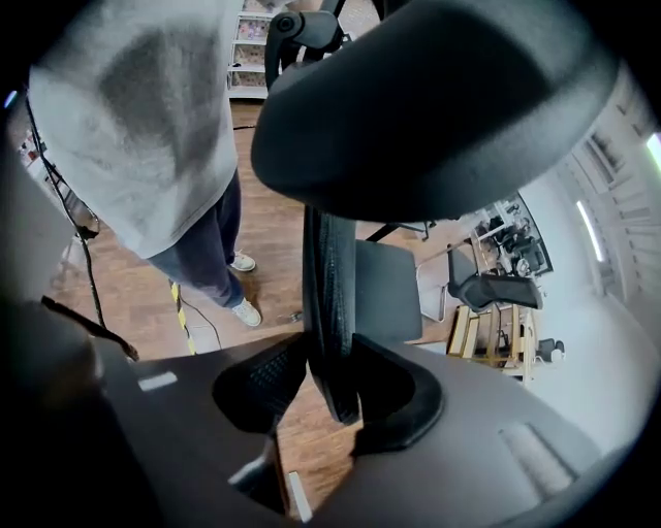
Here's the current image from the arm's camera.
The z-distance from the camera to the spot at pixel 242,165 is 1.182 m.
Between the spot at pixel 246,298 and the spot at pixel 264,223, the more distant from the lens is the spot at pixel 264,223.
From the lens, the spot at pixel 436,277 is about 1.514 m away.
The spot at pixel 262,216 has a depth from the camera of 1.085 m.
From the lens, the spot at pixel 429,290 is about 1.407 m away.
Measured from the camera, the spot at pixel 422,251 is 1.604 m away.
